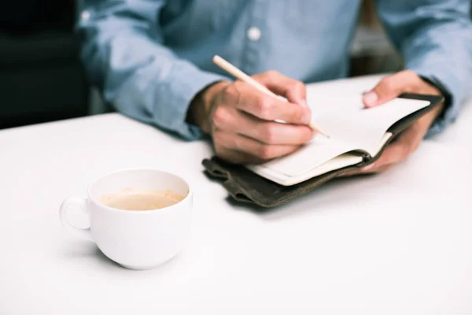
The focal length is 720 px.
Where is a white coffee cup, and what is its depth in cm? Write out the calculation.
Pixel: (132, 225)
Edges: (60, 213), (189, 224)
Apparent span = √((189 - 60)² + (224 - 213)²) = 129 px
Real span ≈ 9.9 cm
Depth = focal length · real span / apparent span = 720 · 9.9 / 129 = 55.3 cm
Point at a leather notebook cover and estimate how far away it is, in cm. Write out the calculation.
Pixel: (280, 193)
Edges: (230, 193), (443, 101)
Apparent span = √((443 - 230)² + (193 - 101)²) = 232 px
Real span ≈ 21.4 cm
Depth = focal length · real span / apparent span = 720 · 21.4 / 232 = 66.4 cm
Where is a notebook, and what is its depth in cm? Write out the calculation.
Pixel: (323, 150)
Edges: (231, 193), (439, 96)
Apparent span = √((439 - 231)² + (193 - 96)²) = 230 px
Real span ≈ 21.8 cm
Depth = focal length · real span / apparent span = 720 · 21.8 / 230 = 68.2 cm
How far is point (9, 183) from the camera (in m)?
0.67
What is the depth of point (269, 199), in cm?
64.0
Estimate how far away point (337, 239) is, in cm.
61.3
